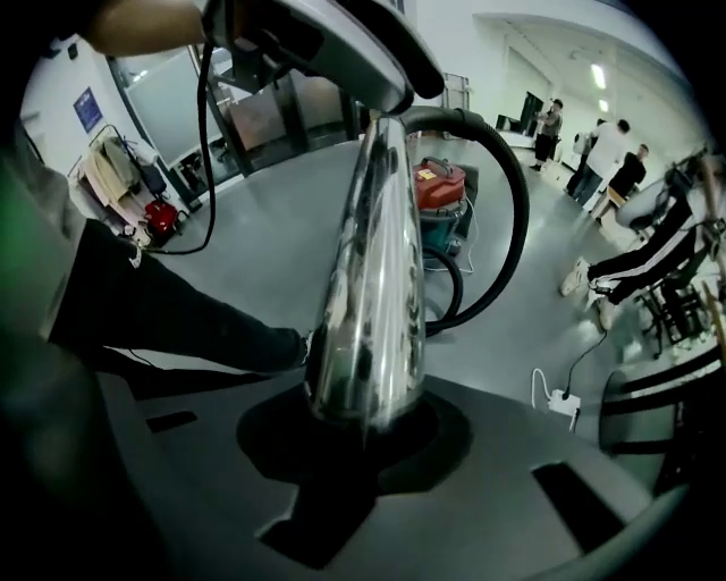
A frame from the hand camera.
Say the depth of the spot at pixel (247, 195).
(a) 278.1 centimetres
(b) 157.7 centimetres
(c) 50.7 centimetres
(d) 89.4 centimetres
(b)
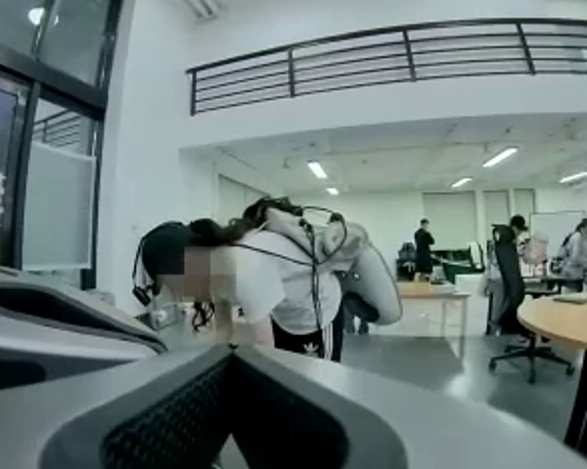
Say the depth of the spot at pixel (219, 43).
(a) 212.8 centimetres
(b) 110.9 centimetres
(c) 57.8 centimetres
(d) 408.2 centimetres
(d)
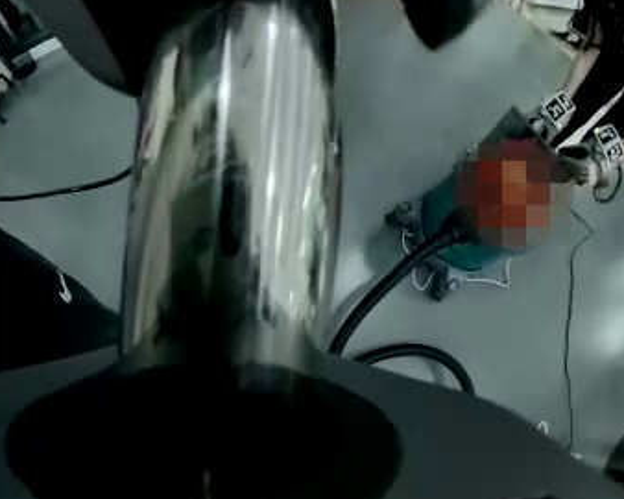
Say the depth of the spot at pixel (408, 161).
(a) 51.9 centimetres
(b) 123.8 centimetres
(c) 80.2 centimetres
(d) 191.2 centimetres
(b)
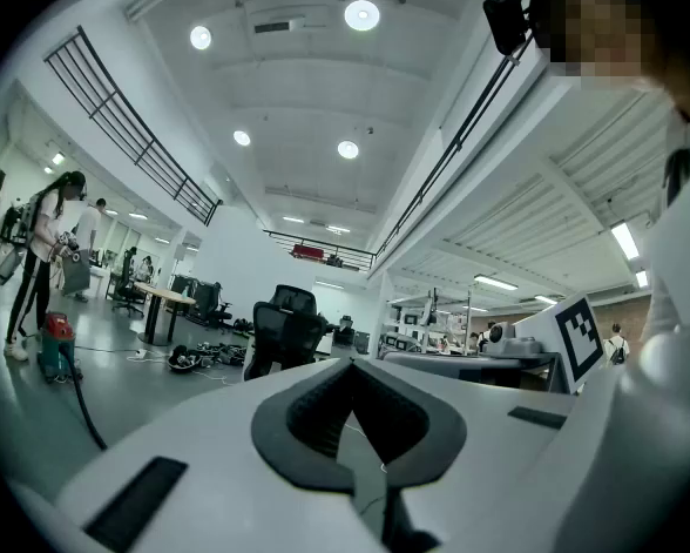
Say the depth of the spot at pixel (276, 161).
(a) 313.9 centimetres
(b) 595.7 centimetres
(b)
